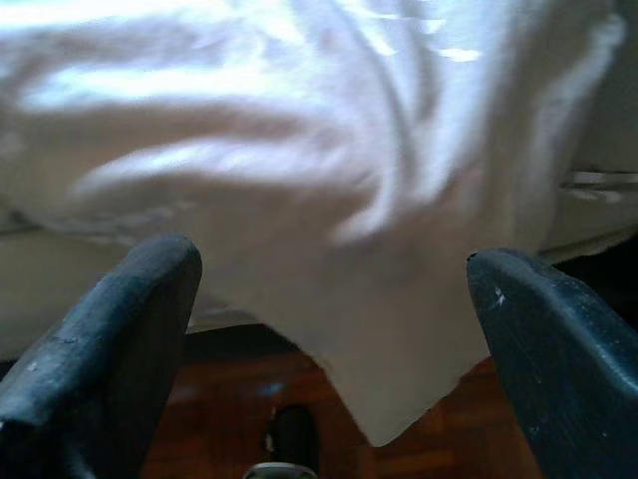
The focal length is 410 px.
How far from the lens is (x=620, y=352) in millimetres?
59

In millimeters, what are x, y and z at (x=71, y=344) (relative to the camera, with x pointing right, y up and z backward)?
(-36, -16, -57)

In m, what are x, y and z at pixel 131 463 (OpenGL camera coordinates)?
(-0.031, -0.038, -0.066)

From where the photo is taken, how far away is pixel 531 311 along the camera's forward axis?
74mm

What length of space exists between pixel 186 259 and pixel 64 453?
45 millimetres

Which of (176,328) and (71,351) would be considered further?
(176,328)

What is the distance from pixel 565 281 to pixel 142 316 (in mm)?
76

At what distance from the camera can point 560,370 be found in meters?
0.066

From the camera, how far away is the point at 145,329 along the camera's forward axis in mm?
67

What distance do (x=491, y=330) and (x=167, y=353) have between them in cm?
7.0

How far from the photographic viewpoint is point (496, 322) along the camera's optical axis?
0.087 m

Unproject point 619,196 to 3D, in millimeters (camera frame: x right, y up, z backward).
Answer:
(171, 22, -224)

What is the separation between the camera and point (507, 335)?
0.272 feet

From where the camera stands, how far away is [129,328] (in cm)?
6.2

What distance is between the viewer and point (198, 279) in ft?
0.330

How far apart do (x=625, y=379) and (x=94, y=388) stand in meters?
0.074

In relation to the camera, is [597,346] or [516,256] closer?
[597,346]

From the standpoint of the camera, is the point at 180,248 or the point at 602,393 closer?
the point at 602,393

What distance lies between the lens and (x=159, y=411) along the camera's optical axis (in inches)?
2.96
